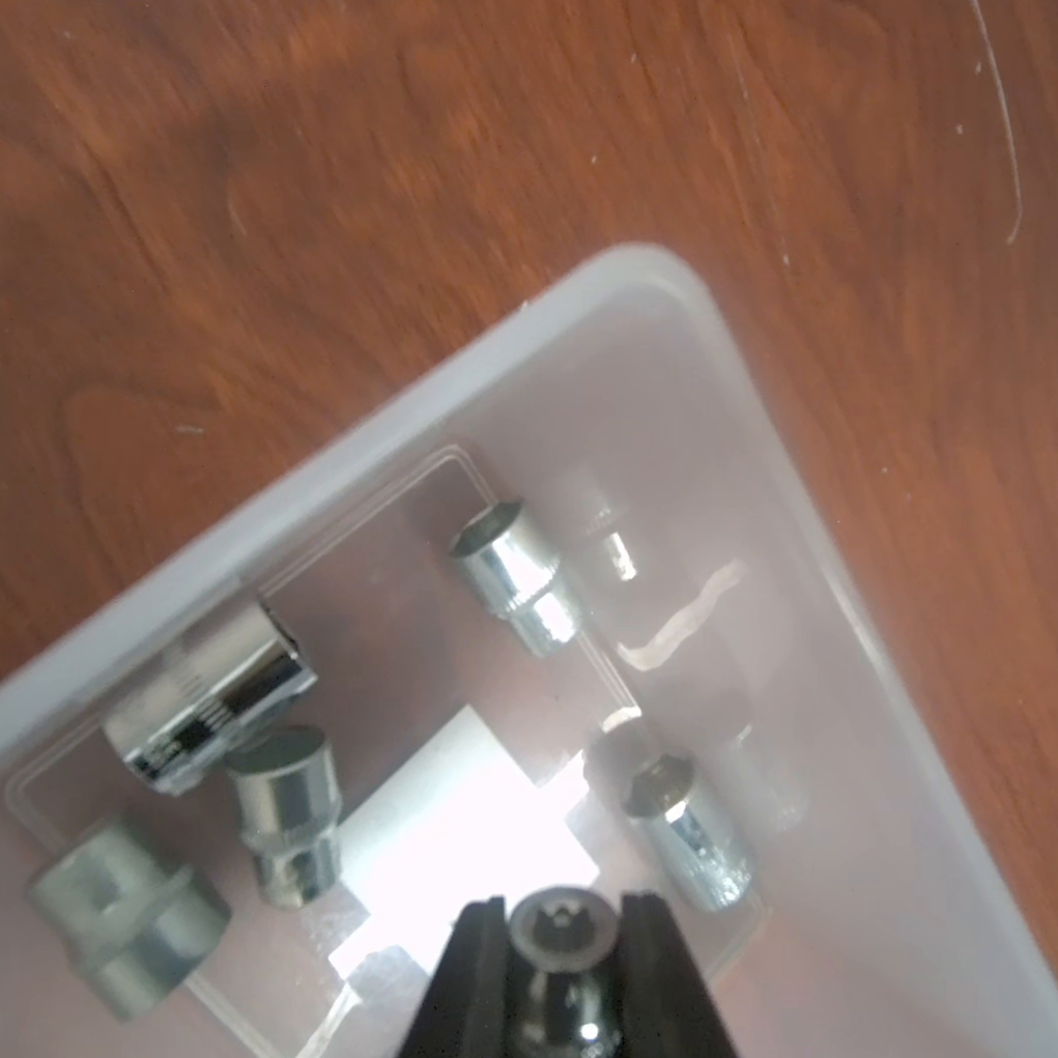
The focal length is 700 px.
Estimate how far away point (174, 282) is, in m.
0.112
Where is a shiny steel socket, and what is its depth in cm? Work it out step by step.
Pixel: (510, 565)
Edges: (476, 517), (567, 642)
Apparent size = √((567 − 476)² + (642 − 517)²) = 155 px
Physical size ≈ 2.8 cm
Distance = focal length × physical size / apparent size = 700 × 2.8 / 155 = 12.6 cm
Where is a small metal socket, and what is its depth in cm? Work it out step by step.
Pixel: (137, 914)
Edges: (68, 851), (187, 975)
Apparent size = √((187 − 68)² + (975 − 851)²) = 172 px
Physical size ≈ 2.4 cm
Distance = focal length × physical size / apparent size = 700 × 2.4 / 172 = 9.8 cm
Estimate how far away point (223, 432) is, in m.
0.115
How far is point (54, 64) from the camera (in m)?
0.105
